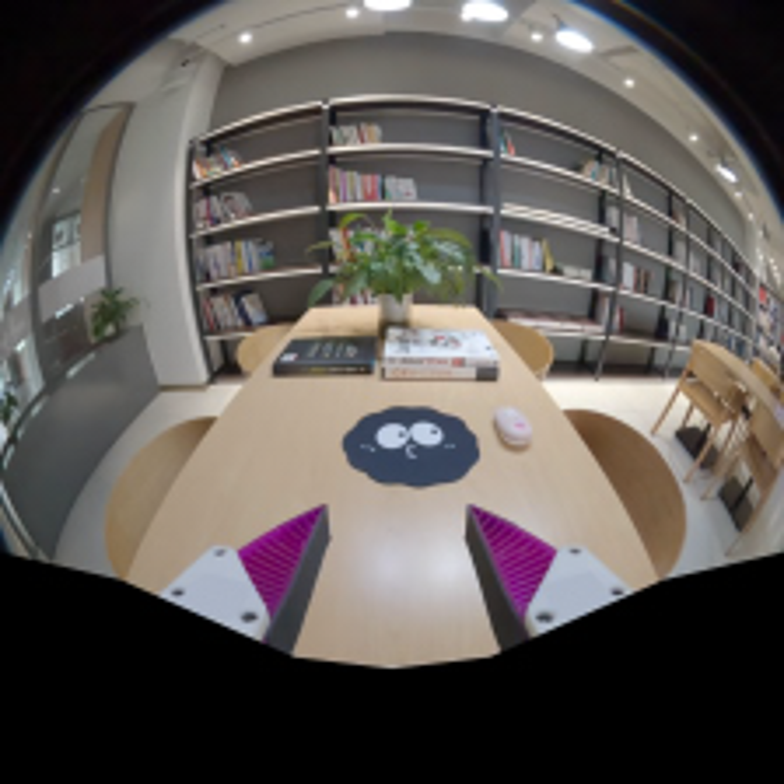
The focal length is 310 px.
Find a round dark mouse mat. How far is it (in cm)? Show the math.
Pixel: (411, 446)
Edges: (344, 446), (477, 446)
Size in the image = 477 - 344 = 133 px
Actual size: about 21.6 cm
Depth = focal length * actual size / size in the image = 310 * 21.6 / 133 = 50.3 cm
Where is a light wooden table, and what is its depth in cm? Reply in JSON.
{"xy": [211, 456], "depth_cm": 45.4}
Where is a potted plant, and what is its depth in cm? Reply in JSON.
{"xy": [397, 257], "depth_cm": 73.6}
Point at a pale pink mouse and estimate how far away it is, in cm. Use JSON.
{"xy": [516, 428], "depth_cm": 46.9}
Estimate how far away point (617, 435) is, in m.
0.542
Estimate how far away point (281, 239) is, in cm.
203.7
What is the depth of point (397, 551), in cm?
32.4
